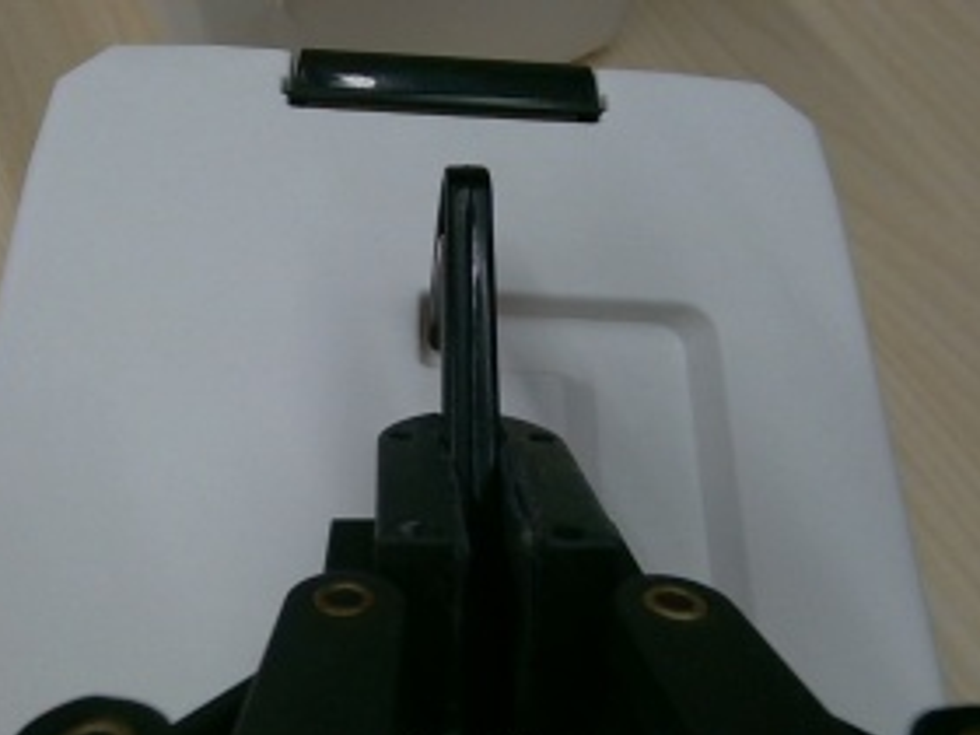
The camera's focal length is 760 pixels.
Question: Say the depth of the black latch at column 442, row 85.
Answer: 6.5 inches

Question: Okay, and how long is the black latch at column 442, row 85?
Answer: 2.7 inches

